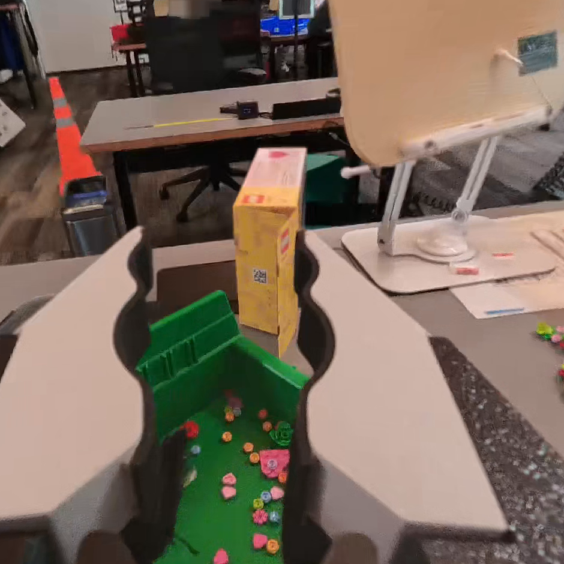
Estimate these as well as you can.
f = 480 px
[INFO] farther object (the point at 20,389 | the point at 390,52): the point at 390,52
[INFO] the point at 161,96 observed depth: 87.8 inches
[INFO] the point at 390,52 distance from the point at 161,96: 78.1 inches
[INFO] measured depth of the point at 90,391: 3.0 inches
[INFO] straight-line distance the point at 20,389 to the point at 90,391: 0.5 inches
